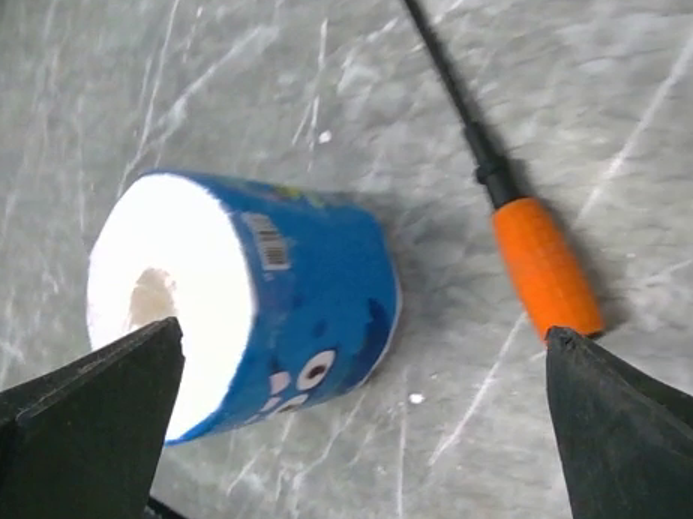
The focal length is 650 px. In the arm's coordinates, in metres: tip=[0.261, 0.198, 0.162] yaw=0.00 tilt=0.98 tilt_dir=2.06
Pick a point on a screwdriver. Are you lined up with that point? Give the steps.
Screwdriver: pixel (542, 264)
Going straight down, the gripper lands at: (557, 289)
Offset right in the image ≈ -0.006 m
Offset up in the image ≈ 0.009 m
Image right, in the arm's axes = (cos(yaw), sin(yaw)) = (cos(0.00), sin(0.00)) = (1.000, 0.000)
Image up, in the arm's axes = (-sin(yaw), cos(yaw)) = (0.000, 1.000)
Move = offset right * image right + offset up * image up = -0.006 * (1.000, 0.000) + 0.009 * (0.000, 1.000) = (-0.006, 0.009) m
New position = tip + move = (0.261, 0.198) + (-0.006, 0.009) = (0.255, 0.207) m
Length of the move = sqrt((-0.006)^2 + 0.009^2) = 0.011 m
Lined up (within 0.02 m)? 0.011 < 0.02, so yes
